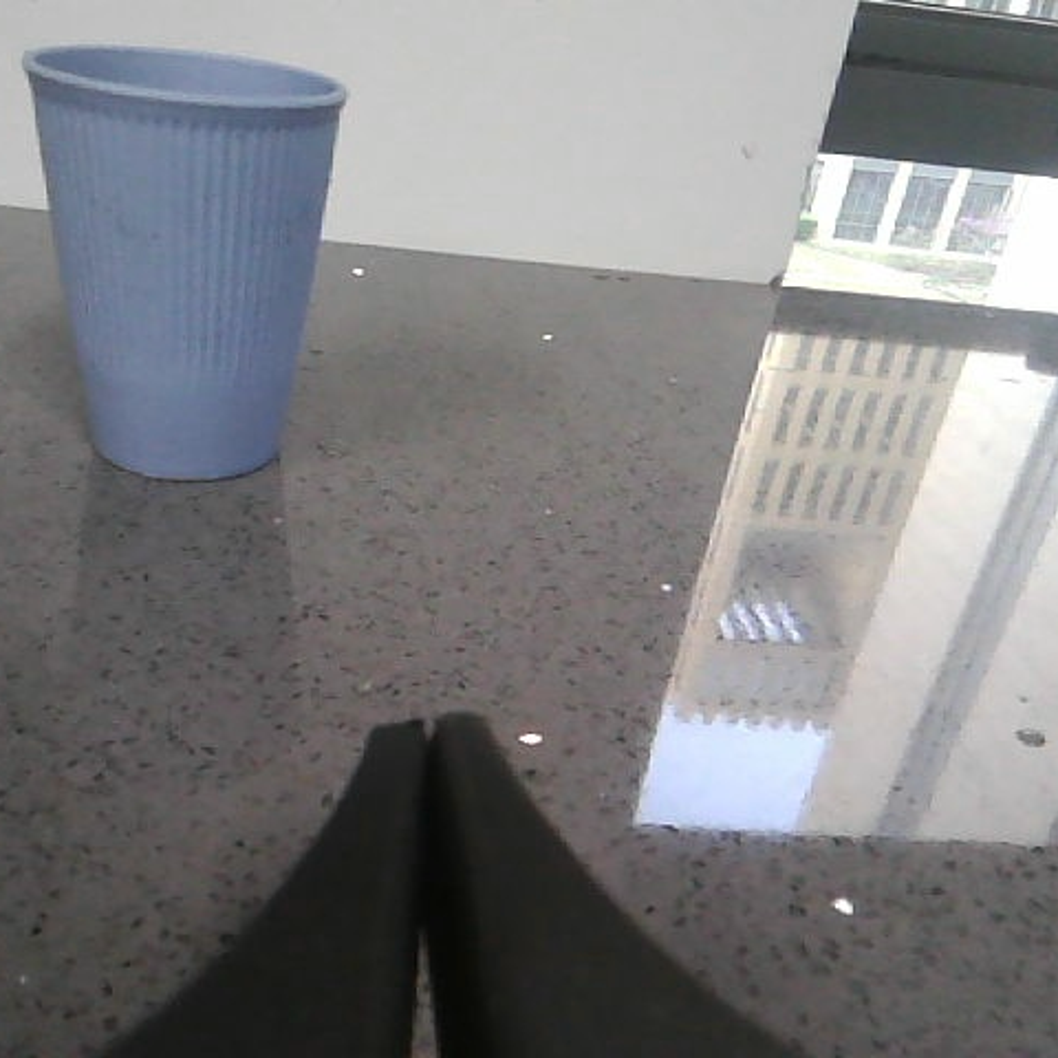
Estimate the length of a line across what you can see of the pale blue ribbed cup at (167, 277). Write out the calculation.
Physical size ~ 12.9 cm
Endpoints: (151, 474), (186, 50)
Apparent size = sqrt((186 - 151)**2 + (474 - 50)**2) = 425 px
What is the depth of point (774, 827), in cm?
21.7
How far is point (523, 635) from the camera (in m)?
0.265
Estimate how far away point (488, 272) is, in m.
0.541
